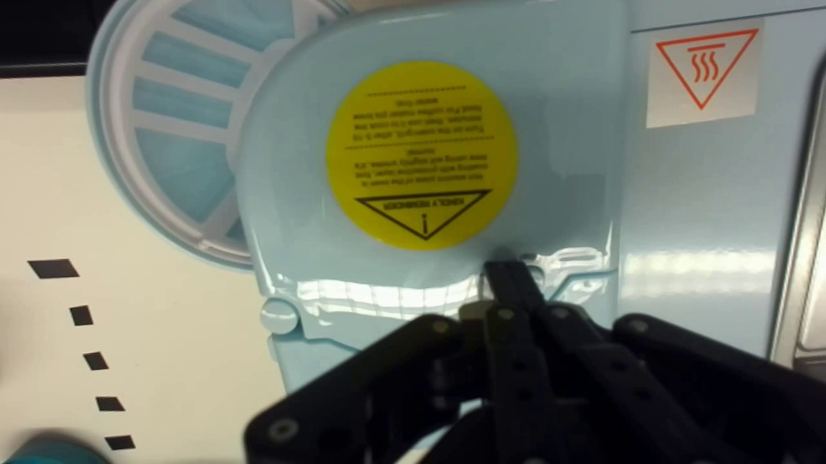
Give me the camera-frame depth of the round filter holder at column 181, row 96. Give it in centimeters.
19 cm from the camera.
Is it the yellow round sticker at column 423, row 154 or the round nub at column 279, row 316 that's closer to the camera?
The yellow round sticker is the nearer one.
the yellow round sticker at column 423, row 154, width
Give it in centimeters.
Roughly 7 cm.
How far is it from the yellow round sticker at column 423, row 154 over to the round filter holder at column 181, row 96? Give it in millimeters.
Just about 102 mm.
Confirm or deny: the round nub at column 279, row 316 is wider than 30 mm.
no
